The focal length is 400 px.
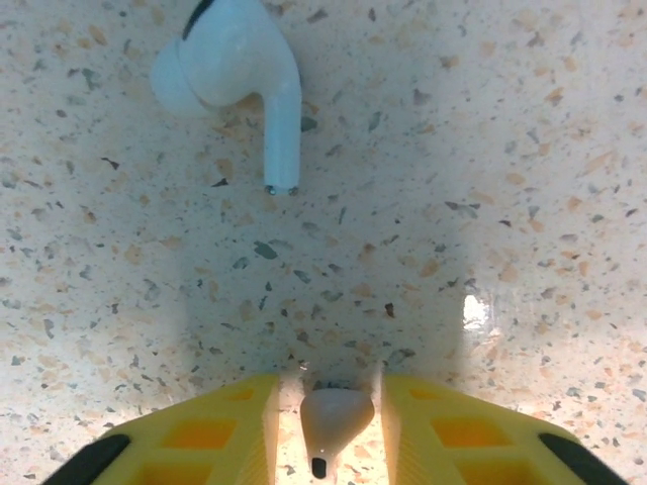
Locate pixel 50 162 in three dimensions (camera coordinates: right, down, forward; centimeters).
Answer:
(-5.4, -1.7, 7.7)

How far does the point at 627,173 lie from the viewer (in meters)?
0.074

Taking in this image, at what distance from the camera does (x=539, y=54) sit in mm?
68

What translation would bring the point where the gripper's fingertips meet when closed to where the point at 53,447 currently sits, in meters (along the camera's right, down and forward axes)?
(-0.072, 0.018, 0.009)

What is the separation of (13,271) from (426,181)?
89 mm

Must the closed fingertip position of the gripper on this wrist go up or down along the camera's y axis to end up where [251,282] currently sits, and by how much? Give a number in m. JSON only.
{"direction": "up", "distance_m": 0.027}

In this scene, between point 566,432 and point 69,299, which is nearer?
point 566,432

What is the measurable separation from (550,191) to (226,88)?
6.2cm

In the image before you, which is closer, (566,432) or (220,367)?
(566,432)

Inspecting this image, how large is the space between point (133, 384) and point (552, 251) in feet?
0.323

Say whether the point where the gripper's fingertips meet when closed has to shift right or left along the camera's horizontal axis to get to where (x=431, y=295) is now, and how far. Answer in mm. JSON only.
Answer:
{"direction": "right", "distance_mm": 21}

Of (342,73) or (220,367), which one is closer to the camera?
(342,73)

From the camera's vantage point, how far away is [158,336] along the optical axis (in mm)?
89

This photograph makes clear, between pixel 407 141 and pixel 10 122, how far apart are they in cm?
7.5

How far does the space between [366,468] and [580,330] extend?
61 mm

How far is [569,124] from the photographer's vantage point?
71 mm

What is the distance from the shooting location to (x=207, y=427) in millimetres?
71

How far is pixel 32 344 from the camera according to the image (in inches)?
3.59

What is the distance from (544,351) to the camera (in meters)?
0.088

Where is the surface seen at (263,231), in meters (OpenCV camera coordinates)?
(-0.012, -0.003, 0.080)

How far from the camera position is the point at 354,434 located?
3.53 inches

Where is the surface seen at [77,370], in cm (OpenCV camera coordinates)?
(-5.9, 2.9, 9.3)

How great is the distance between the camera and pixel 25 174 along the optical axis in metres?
0.078

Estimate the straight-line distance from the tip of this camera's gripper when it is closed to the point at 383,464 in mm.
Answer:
26

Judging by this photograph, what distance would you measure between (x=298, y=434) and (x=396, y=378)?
31 mm
